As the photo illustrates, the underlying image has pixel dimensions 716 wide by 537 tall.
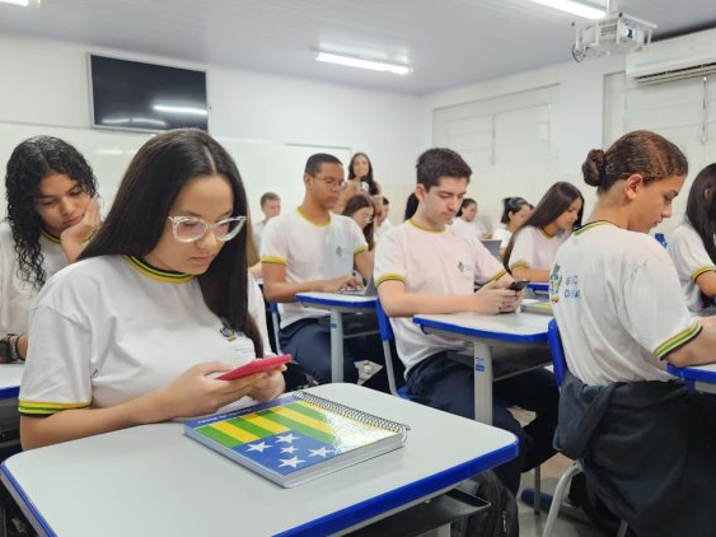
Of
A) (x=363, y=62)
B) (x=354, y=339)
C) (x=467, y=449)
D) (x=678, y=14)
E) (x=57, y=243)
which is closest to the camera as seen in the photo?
(x=467, y=449)

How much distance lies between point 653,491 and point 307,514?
3.31 feet

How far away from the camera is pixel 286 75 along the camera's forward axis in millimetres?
8217

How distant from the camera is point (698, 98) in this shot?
20.7ft

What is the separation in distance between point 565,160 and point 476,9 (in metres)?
2.66

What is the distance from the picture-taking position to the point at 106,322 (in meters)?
1.14

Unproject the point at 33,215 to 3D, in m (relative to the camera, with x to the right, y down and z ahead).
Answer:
(-0.96, -0.16, 1.86)

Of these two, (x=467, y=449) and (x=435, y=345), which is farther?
(x=435, y=345)

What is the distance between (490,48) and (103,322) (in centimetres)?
668

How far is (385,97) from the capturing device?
30.2 ft

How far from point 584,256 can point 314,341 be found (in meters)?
1.62

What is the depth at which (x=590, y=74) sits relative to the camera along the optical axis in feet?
23.6

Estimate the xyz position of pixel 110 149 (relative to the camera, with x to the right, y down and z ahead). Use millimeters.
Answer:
(-2699, -1298, 6805)

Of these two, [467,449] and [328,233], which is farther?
[328,233]

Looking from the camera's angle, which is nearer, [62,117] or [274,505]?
[274,505]

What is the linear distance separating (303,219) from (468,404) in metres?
1.65

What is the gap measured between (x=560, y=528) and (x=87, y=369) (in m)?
1.80

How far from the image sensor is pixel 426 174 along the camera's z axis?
8.24ft

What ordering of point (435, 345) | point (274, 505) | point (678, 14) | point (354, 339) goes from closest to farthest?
1. point (274, 505)
2. point (435, 345)
3. point (354, 339)
4. point (678, 14)

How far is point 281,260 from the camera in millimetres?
3297

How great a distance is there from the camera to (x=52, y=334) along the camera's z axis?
110 cm

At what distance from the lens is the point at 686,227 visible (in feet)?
9.15

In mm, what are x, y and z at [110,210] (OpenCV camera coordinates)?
(-485, -114, 1224)
